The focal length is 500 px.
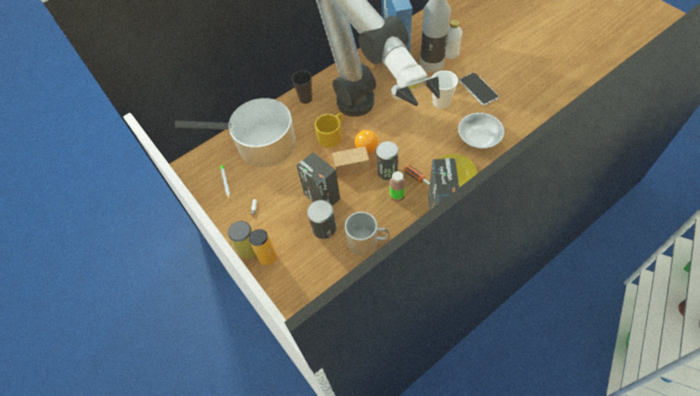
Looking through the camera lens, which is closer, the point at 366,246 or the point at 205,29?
the point at 366,246

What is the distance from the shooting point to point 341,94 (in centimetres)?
169.4

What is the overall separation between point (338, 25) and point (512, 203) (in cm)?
75.8

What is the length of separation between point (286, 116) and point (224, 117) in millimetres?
576

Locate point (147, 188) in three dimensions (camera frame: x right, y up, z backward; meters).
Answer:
(-1.101, 0.052, -2.737)

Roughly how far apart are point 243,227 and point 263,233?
7.1cm

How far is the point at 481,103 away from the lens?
1.730 metres

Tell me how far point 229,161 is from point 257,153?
0.145 m

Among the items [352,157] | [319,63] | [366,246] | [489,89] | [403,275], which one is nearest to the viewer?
[403,275]

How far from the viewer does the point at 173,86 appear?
187.4cm

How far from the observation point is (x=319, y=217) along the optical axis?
4.641 feet

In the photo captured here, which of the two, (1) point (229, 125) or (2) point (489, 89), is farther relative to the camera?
(2) point (489, 89)

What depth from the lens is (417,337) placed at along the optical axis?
4.905 ft

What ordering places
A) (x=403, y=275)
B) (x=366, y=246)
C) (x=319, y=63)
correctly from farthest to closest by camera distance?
(x=319, y=63)
(x=366, y=246)
(x=403, y=275)

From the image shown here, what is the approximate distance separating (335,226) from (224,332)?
1.087 m

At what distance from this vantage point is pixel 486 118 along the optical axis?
5.478 ft

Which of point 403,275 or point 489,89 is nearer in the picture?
point 403,275

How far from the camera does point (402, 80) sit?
4.603 feet

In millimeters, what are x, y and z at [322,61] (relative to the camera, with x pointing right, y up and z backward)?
(-127, 626, -2310)

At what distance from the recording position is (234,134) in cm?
164.9

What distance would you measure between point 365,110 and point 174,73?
719mm

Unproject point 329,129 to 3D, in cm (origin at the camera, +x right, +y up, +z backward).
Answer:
(-6.9, 23.5, -171.7)

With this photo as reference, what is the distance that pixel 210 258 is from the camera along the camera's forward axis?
8.164 ft
